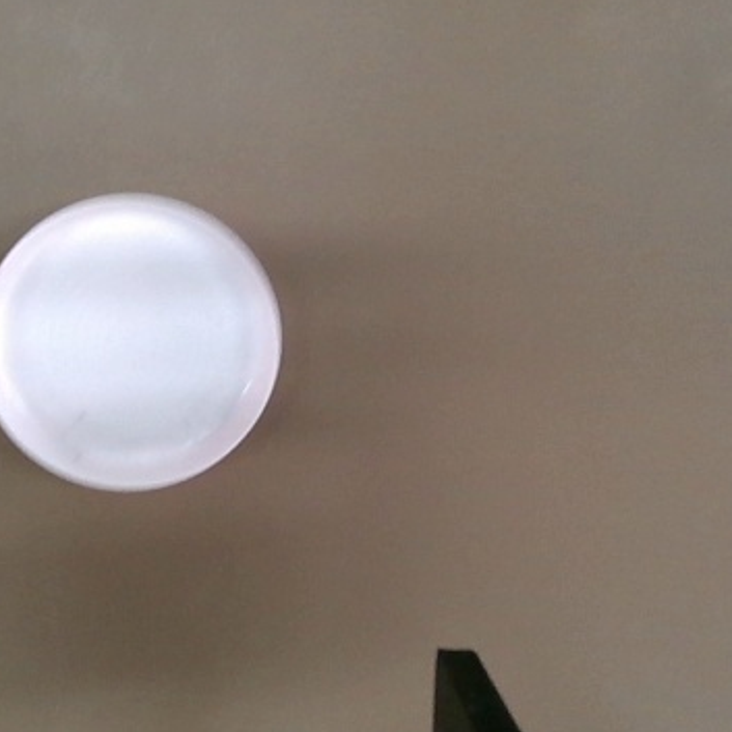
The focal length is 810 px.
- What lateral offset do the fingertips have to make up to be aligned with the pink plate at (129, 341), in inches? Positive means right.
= -2.7
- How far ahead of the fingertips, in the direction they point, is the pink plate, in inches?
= 13.8
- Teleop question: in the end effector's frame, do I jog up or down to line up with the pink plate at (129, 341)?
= up
